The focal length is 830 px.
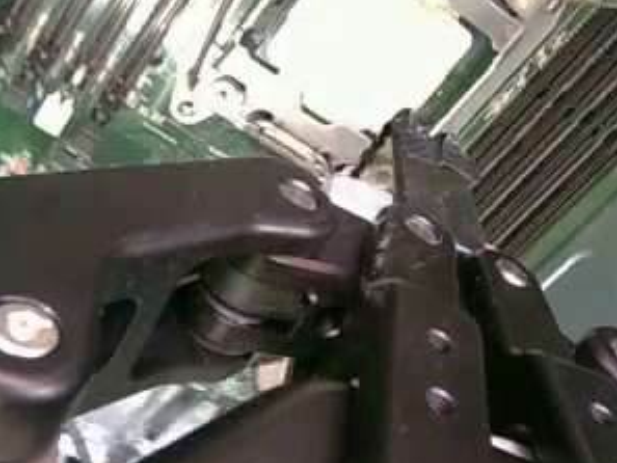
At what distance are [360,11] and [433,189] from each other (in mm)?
84

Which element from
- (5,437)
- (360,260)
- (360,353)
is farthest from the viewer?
(360,260)

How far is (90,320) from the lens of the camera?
0.076 metres

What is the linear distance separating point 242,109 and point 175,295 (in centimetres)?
12.6

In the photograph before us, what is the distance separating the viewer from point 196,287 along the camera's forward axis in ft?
0.356

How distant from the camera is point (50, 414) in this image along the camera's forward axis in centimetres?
7.0

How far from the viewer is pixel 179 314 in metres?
0.109

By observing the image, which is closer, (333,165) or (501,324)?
(501,324)

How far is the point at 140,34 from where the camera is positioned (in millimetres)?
219

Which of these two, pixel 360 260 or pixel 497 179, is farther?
pixel 497 179

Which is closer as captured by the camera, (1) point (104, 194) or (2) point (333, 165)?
(1) point (104, 194)

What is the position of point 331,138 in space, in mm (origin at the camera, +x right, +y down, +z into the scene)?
(7, -26, 230)

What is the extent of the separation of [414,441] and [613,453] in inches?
0.98

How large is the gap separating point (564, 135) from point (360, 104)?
6.1 cm

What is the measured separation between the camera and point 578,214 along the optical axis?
24.8 centimetres

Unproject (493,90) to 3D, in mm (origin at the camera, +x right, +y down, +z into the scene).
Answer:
(51, -39, 225)

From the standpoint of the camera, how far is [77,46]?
0.221 meters

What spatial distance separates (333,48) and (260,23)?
2.0 cm

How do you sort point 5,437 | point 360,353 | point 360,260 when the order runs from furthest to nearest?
1. point 360,260
2. point 360,353
3. point 5,437

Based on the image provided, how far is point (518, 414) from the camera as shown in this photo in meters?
0.097

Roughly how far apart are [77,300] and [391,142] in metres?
0.090

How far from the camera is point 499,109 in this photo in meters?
0.230

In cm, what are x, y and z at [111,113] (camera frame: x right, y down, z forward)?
(-5.4, -3.3, 23.0)
